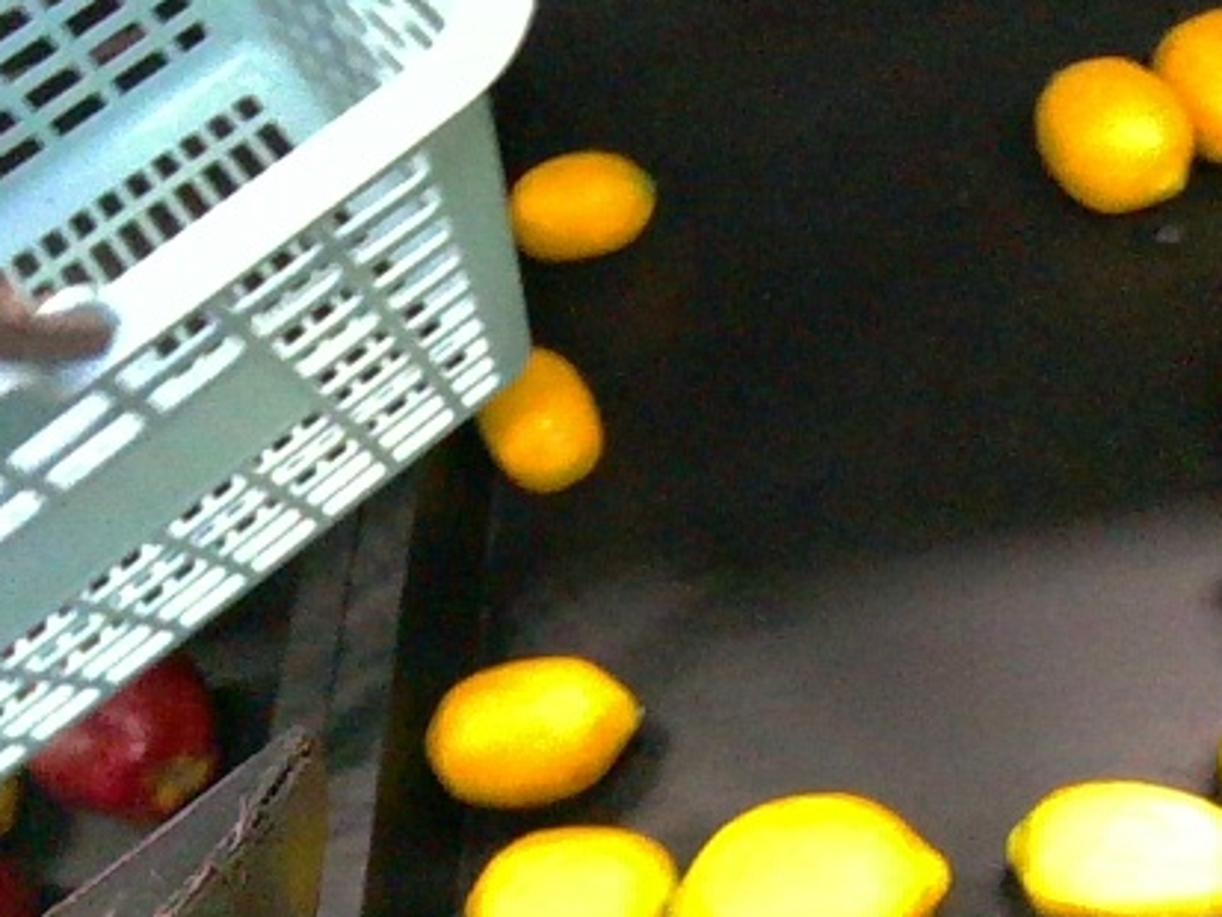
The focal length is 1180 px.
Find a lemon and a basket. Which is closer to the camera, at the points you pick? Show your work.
Lemon: pixel (815, 874), depth: about 39.2 cm
Basket: pixel (78, 57), depth: about 45.9 cm
Depths: 39.2 < 45.9
Closer to the camera: lemon
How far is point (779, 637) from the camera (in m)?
0.50
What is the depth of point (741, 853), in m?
0.40
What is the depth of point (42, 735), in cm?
36.7
